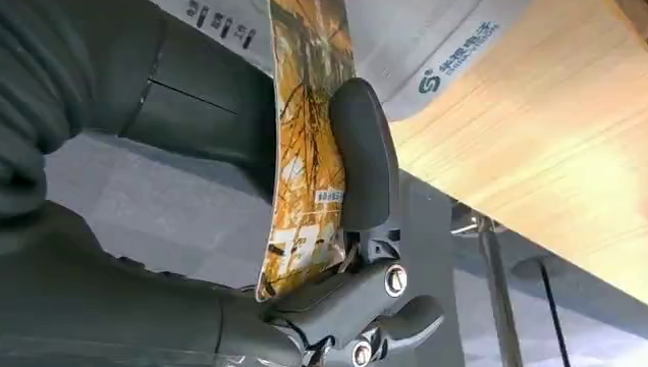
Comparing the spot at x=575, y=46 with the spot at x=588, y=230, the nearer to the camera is the spot at x=575, y=46.
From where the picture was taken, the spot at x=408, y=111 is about 7.3 inches away.
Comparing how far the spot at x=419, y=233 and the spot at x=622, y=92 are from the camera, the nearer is the spot at x=622, y=92.
